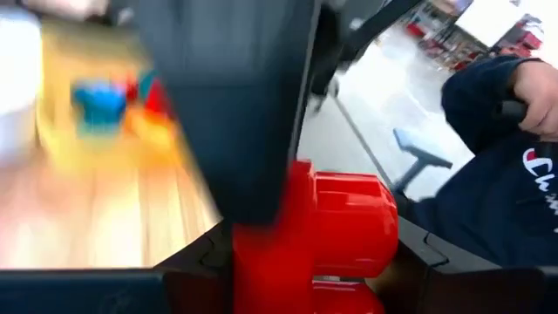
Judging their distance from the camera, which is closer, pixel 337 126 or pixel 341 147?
pixel 341 147

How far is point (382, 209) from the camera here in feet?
0.228

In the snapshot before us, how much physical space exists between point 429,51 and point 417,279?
20.313 feet

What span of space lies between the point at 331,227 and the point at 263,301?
0.077 feet

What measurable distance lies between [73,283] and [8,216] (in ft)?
1.016

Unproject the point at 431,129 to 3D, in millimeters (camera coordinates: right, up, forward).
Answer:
(1786, 359, 3350)

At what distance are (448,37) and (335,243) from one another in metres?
5.858

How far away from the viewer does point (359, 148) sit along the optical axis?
2.395m

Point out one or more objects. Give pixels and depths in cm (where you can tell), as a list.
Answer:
- person (497, 192)
- block (343, 228): 6.7 cm

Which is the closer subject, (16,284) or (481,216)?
(16,284)

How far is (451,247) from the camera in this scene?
0.219 feet

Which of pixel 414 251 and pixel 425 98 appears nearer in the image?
pixel 414 251

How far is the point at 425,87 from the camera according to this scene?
433.9 centimetres

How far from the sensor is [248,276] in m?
0.065

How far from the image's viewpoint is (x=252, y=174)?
6.1 centimetres

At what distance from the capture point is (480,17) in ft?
14.263

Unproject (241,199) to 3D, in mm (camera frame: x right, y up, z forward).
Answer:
(-9, -9, 62)

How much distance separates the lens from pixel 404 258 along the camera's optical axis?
0.067 metres
